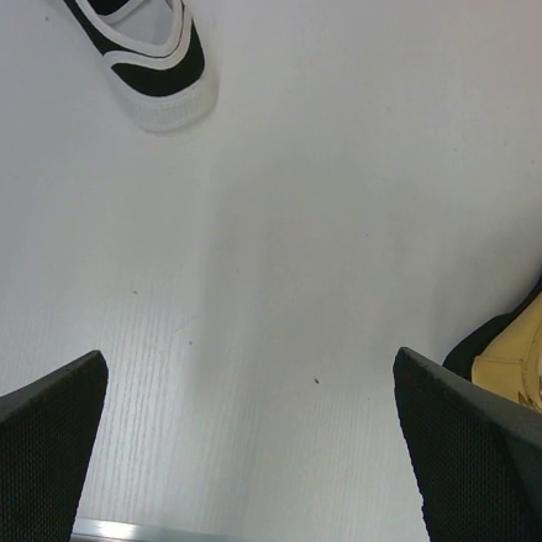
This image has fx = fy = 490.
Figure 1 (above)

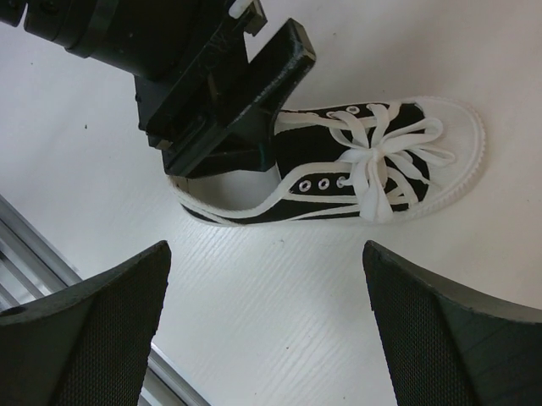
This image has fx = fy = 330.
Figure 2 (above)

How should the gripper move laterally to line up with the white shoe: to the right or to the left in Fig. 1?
Left
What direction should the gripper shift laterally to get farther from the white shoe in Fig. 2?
Left
